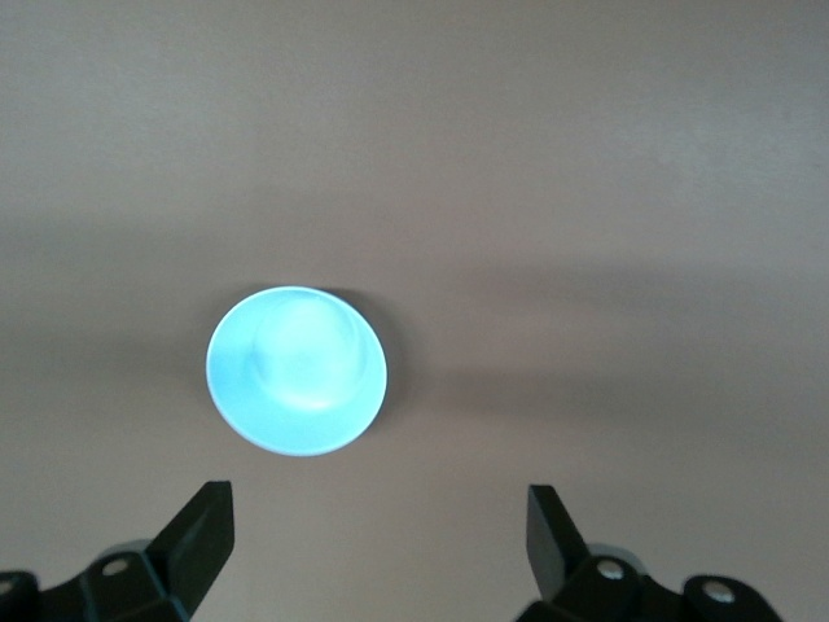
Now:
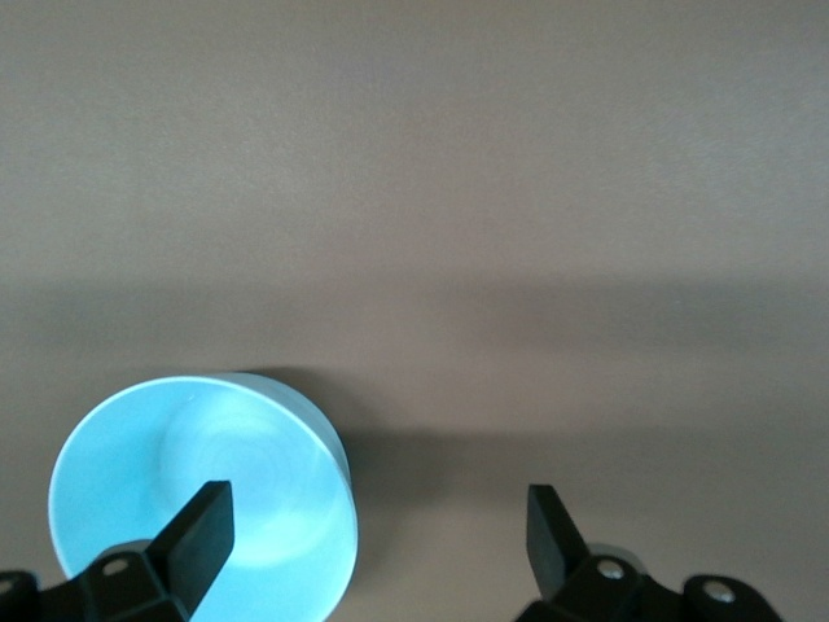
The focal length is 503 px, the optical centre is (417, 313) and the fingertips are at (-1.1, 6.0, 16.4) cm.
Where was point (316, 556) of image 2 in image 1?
[351, 405]
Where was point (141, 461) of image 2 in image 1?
[247, 341]
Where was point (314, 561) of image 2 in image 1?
[352, 406]
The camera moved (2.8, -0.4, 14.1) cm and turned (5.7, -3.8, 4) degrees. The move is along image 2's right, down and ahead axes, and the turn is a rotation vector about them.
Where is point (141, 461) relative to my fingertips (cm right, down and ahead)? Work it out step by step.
In image 1: (247, 341)
Lens distortion: small
Without the rotation = (247, 341) rotated by (-5.7, 3.8, -4) degrees = (286, 401)
Disparity in x = 286 - 141 = 145 px
Pixels from centre = 286 - 417 = -131 px
Depth = (focal length · move right - pixels from centre · move ahead) / disparity = (503 · 2.8 - (-131) · 14.1) / 145 = (1408.4 - (-1847.1)) / 145 = 3255.5 / 145 = 22.5 cm
Right of the camera ≈ -12.5 cm
Down from the camera ≈ 6.7 cm
From the fingertips = (right, down, depth) - fingertips = (-12.5, 6.7, 22.5) - (-1.1, 6.0, 16.4) = (-11.4, 0.7, 6.1) cm
Would closing now pinch that exact spot? no
